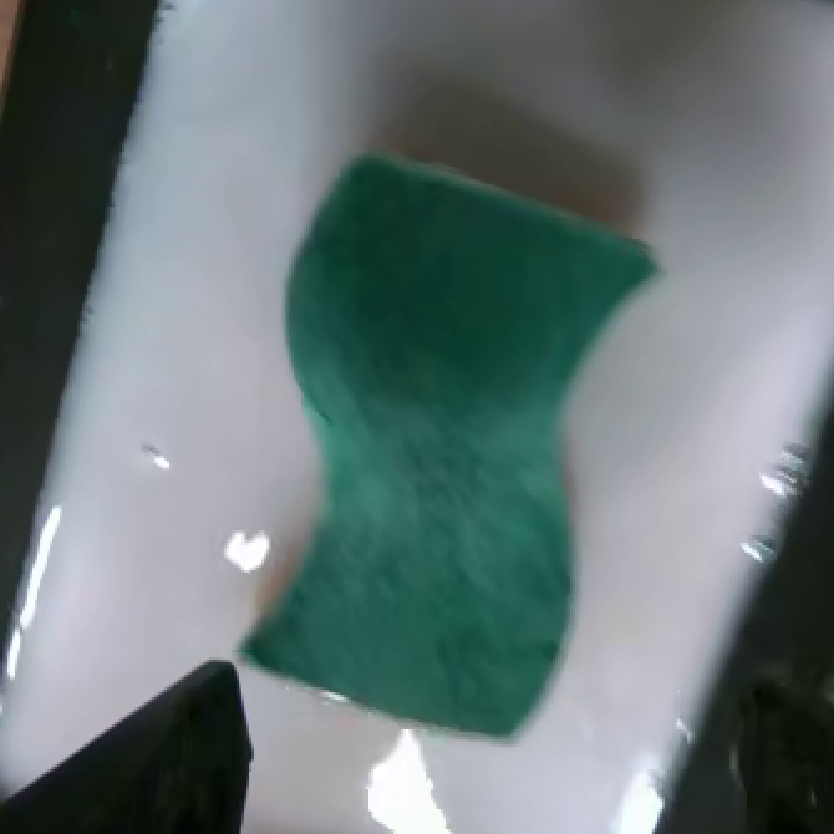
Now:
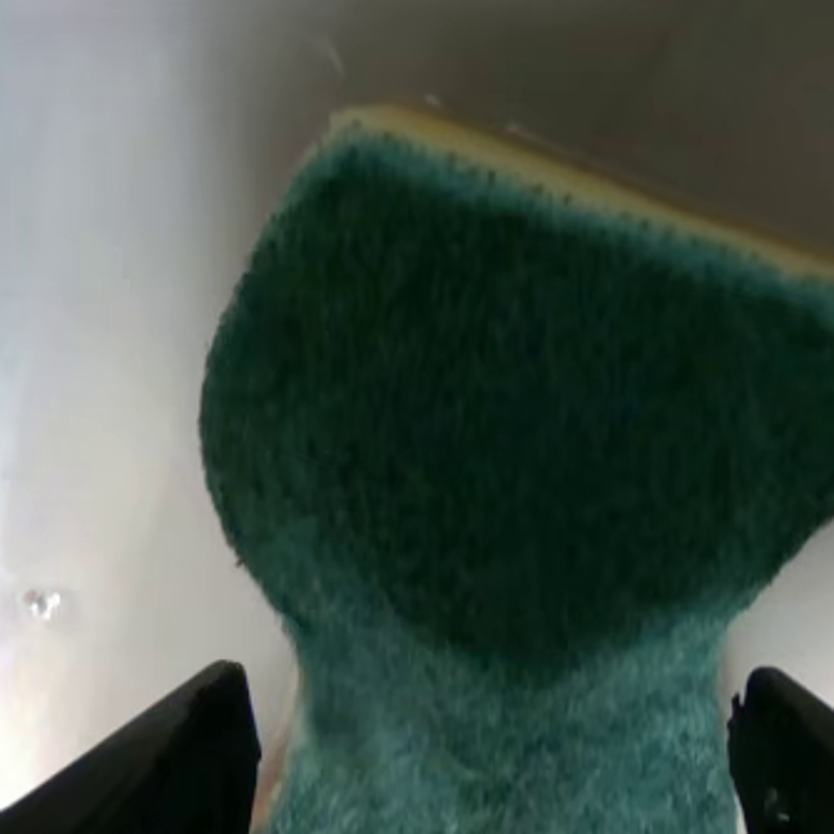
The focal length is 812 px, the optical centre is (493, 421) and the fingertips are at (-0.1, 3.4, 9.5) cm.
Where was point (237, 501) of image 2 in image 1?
[298, 339]
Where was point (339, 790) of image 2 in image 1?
[348, 530]
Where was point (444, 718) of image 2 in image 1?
[408, 443]
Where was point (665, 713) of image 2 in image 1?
[526, 469]
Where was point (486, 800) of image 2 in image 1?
[432, 493]
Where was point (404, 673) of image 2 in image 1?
[382, 420]
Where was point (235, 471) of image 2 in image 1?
[299, 322]
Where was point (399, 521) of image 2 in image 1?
[384, 342]
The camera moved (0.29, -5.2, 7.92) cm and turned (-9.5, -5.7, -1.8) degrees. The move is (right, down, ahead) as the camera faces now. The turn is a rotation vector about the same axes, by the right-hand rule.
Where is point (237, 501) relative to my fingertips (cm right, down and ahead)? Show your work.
Match in image 1: (298, 339)
Lens distortion: small
With the camera's turn undone = (298, 339) rotated by (9.5, 5.7, 1.8) degrees = (382, 197)
Disparity in y = 197 − 501 = -304 px
Pixels from centre = 197 − 421 = -224 px
Depth = (focal length × move down − pixels from centre × move ahead) ÷ disparity = (812 × (-5.2) − (-224) × 7.92) ÷ (-304) = (-4222.4 − (-1774.08)) ÷ (-304) = -2448.32 ÷ (-304) = 8.1 cm
Right of the camera = (x − centre x) × depth ÷ focal length = (237 − 493) × 8.1 ÷ 812 = -2.6 cm
Down from the camera = (y − centre y) × depth ÷ focal length = (501 − 421) × 8.1 ÷ 812 = 0.8 cm
From the fingertips = (right, down, depth) − fingertips = (-2.6, 0.8, 8.1) − (-0.1, 3.4, 9.5) = (-2.5, -2.6, -1.4) cm
Between the fingers? no
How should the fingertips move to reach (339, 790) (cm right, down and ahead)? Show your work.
Match in image 1: (348, 530)
Lens distortion: small
With the camera's turn undone = (348, 530) rotated by (9.5, 5.7, 1.8) degrees = (430, 391)
Disparity in y = 391 − 790 = -399 px
Pixels from centre = 391 − 421 = -30 px
Depth = (focal length × move down − pixels from centre × move ahead) ÷ disparity = (812 × (-5.2) − (-30) × 7.92) ÷ (-399) = (-4222.4 − (-237.6)) ÷ (-399) = -3984.8 ÷ (-399) = 10.0 cm
Right of the camera = (x − centre x) × depth ÷ focal length = (339 − 493) × 10.0 ÷ 812 = -1.9 cm
Down from the camera = (y − centre y) × depth ÷ focal length = (790 − 421) × 10.0 ÷ 812 = 4.5 cm
From the fingertips = (right, down, depth) − fingertips = (-1.9, 4.5, 10.0) − (-0.1, 3.4, 9.5) = (-1.8, 1.1, 0.5) cm
Between the fingers? maybe
